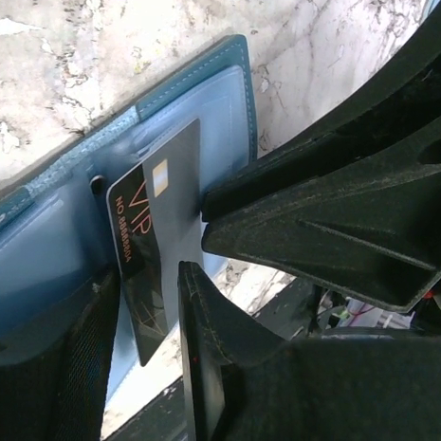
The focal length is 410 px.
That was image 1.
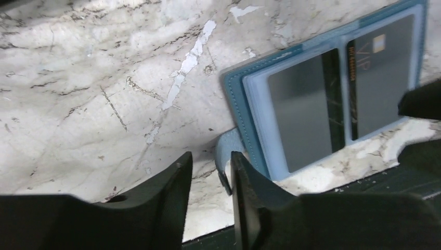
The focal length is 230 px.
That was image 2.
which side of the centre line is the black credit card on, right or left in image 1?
left

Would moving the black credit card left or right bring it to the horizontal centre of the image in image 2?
left

